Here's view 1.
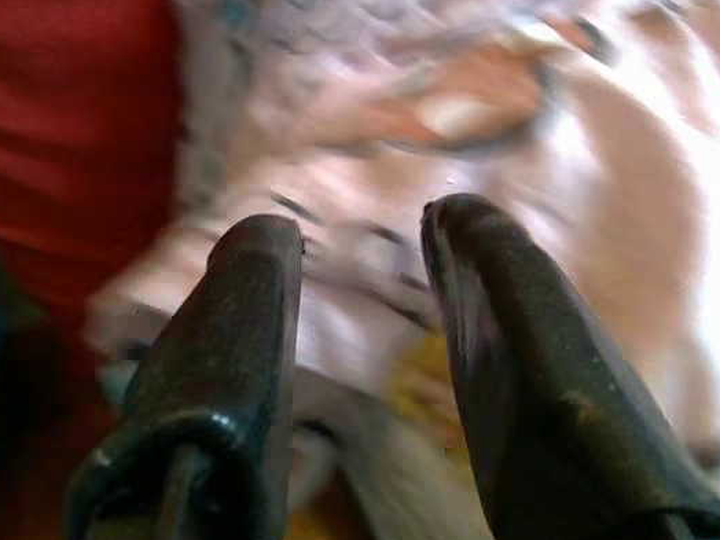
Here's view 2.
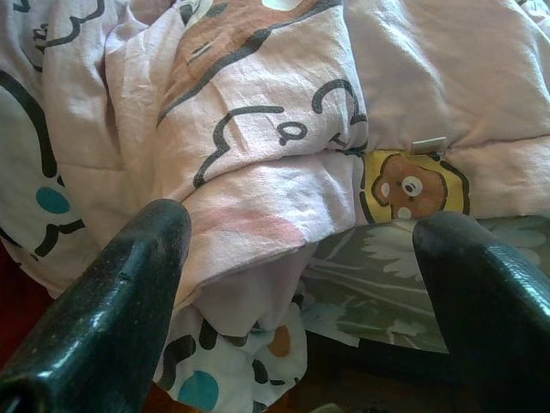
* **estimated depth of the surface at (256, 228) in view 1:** 0.084 m
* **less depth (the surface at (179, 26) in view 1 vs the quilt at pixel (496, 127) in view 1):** The quilt at pixel (496, 127) in view 1
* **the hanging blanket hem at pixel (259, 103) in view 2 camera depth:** 0.169 m
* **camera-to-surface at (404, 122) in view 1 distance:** 0.262 m
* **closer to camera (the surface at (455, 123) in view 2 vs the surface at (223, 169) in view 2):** The surface at (223, 169) in view 2
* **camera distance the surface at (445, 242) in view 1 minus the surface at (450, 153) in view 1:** -0.150 m
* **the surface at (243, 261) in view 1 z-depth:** 0.073 m
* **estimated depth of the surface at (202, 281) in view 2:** 0.137 m
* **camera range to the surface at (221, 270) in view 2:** 0.138 m
